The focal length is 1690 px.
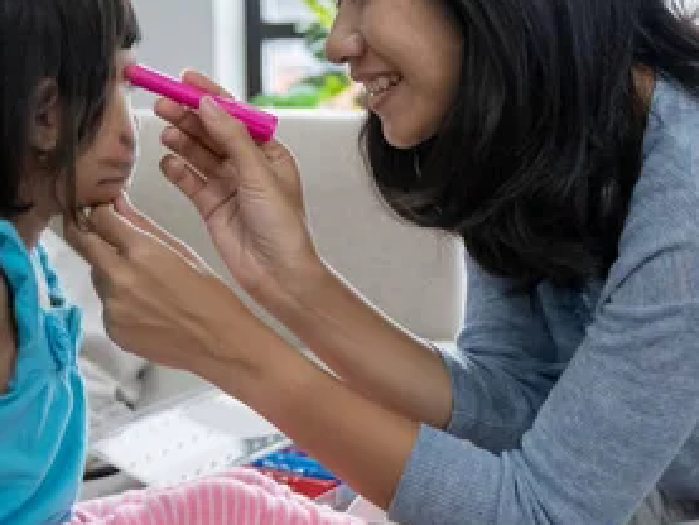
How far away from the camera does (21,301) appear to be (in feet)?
3.78

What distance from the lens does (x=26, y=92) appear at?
1176mm

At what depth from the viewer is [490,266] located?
4.68 feet

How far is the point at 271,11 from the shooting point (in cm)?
356

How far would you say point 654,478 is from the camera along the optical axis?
1199 millimetres

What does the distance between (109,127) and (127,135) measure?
0.07 ft

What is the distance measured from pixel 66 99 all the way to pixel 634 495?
49cm

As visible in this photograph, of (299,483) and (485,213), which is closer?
(485,213)

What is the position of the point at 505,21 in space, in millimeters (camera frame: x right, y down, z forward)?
(111, -172, 1198)

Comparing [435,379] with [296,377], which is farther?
[435,379]

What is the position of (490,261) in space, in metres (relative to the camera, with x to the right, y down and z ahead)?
(0.12, 0.00, 1.41)

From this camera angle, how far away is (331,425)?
3.96 feet

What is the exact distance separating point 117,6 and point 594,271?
16.6 inches

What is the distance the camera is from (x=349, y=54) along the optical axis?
1271 mm

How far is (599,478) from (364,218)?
115cm

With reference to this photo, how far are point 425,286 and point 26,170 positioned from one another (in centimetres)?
117

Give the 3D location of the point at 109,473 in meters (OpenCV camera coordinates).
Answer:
(-0.24, 0.21, 1.73)

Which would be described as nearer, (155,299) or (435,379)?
(155,299)

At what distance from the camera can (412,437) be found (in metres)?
1.22

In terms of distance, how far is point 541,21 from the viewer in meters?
1.20
